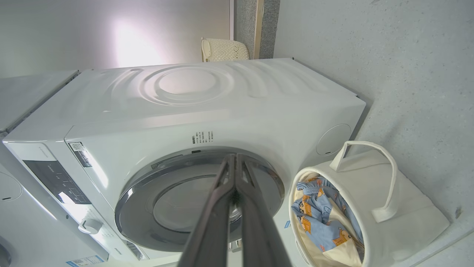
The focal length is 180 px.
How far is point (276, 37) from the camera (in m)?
0.941
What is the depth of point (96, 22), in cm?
97.0
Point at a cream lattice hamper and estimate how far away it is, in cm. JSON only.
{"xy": [224, 50], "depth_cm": 97.0}
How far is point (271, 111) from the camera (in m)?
0.418
